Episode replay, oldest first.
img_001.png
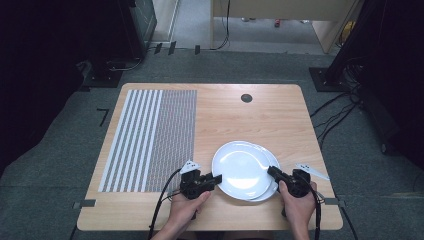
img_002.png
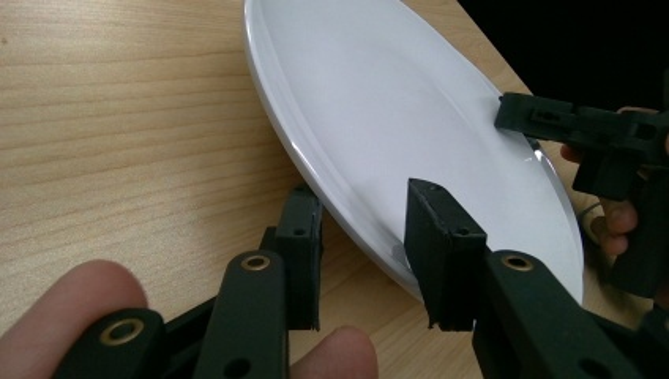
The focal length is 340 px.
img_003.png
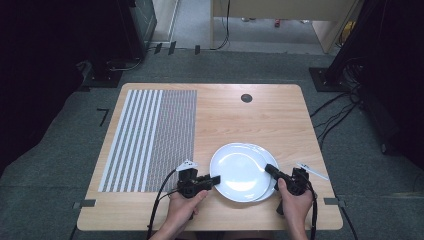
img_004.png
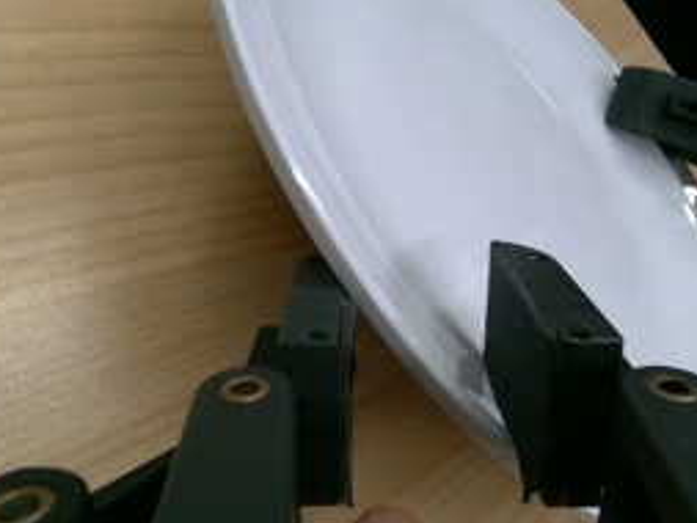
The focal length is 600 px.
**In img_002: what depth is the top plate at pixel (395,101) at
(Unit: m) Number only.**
0.189

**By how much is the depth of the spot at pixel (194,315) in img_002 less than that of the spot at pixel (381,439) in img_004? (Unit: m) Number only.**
0.064

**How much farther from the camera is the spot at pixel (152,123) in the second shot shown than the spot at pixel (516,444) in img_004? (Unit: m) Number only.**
0.034

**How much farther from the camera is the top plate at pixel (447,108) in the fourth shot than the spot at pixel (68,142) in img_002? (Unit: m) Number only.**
0.080

